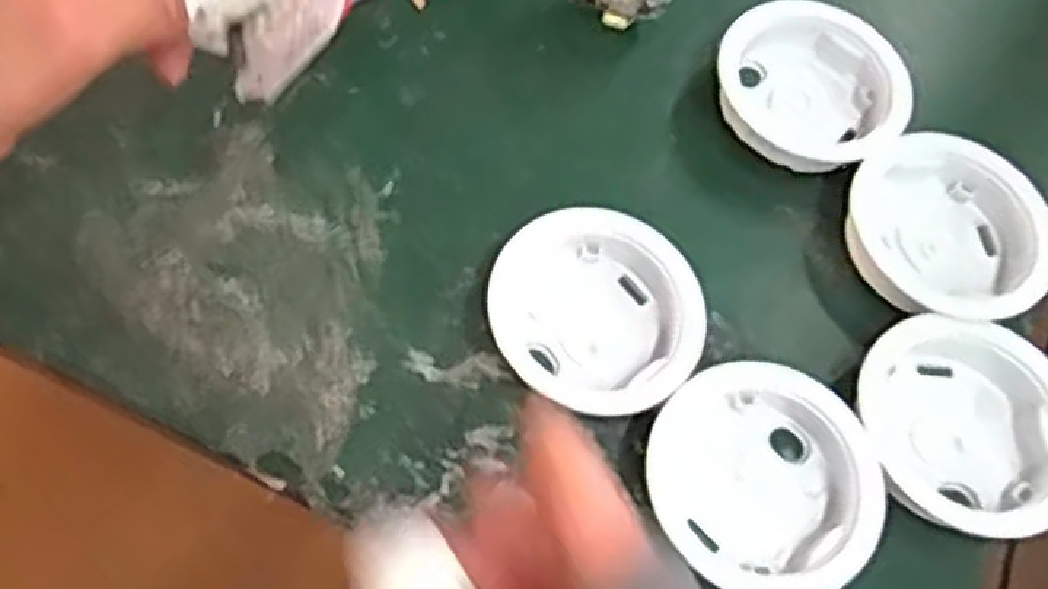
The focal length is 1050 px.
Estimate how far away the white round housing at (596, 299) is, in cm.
36.8
